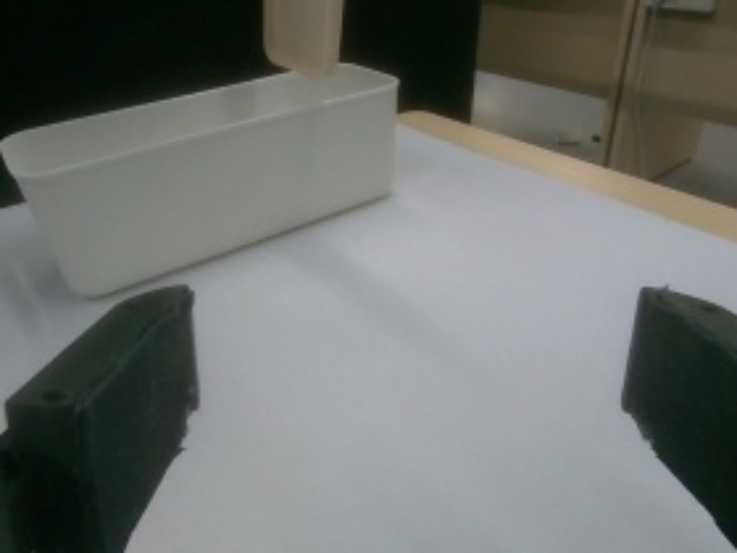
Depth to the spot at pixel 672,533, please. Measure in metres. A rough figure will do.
Looks like 0.23 m.

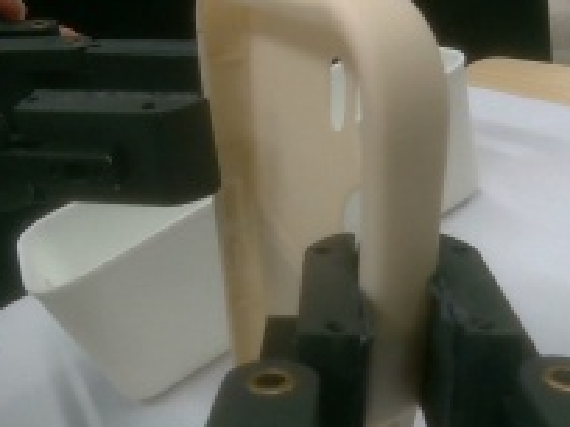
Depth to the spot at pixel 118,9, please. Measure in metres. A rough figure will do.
Looks like 0.90 m.

